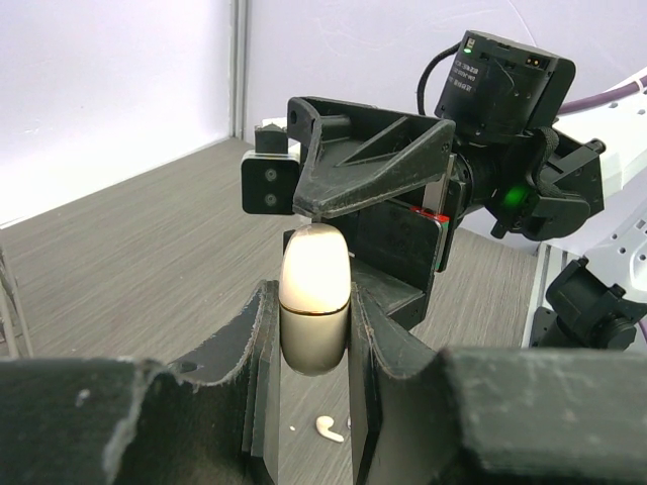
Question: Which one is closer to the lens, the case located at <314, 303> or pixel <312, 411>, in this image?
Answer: case located at <314, 303>

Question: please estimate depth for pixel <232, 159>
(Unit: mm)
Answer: 863

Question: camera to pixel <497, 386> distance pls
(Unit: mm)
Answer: 32

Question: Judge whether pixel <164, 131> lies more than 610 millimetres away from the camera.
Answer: yes

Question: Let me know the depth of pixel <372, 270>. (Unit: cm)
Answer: 21.3

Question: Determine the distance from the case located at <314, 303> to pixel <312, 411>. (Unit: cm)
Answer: 33.2

